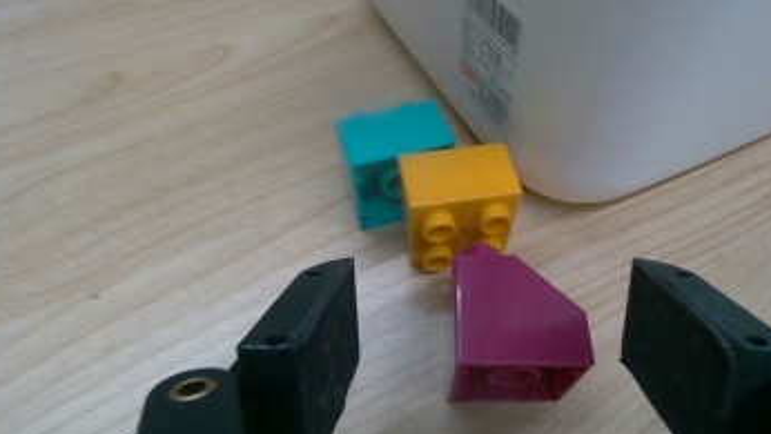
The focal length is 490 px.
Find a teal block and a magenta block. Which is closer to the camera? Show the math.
Teal block: pixel (382, 134), depth ≈ 14.0 cm
Magenta block: pixel (522, 328), depth ≈ 11.2 cm
Compare the depths: 11.2 < 14.0
Answer: magenta block
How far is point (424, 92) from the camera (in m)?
0.196
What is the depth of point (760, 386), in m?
0.068
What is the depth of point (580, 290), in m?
0.154
